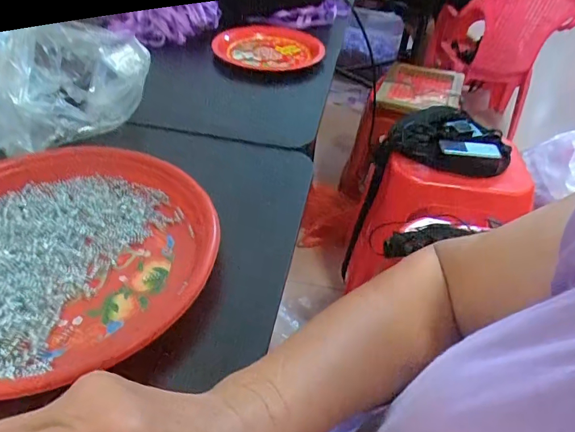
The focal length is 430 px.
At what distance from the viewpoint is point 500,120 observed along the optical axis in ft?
6.97

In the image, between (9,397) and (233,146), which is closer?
(9,397)

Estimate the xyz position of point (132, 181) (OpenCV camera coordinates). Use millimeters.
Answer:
(-145, -32, 407)

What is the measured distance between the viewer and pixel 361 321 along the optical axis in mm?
298

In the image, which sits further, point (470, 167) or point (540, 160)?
point (540, 160)

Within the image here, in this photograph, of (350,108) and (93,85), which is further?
(350,108)

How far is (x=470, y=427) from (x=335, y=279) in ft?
4.38

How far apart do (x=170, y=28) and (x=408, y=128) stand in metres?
0.56

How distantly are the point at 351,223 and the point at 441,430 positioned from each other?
3.757ft

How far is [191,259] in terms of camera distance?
0.35m

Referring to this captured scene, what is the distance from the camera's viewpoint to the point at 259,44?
0.67 meters

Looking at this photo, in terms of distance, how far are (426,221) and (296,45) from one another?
0.42 m

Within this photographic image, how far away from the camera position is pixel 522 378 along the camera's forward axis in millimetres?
184

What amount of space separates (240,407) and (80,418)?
7.6cm

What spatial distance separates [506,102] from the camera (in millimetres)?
2025

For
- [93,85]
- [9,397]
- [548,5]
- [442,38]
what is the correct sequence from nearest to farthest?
[9,397] < [93,85] < [548,5] < [442,38]

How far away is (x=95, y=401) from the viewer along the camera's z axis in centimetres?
16.3

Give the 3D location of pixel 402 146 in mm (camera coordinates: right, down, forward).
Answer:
(253, -152, 953)

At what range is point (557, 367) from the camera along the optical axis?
17.5cm

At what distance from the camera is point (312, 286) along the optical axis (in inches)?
47.46

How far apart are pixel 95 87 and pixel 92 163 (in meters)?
0.11

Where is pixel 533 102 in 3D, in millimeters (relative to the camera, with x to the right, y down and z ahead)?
(1173, -544, 2073)

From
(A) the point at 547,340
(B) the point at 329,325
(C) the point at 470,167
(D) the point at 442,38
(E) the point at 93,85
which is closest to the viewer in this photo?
(A) the point at 547,340
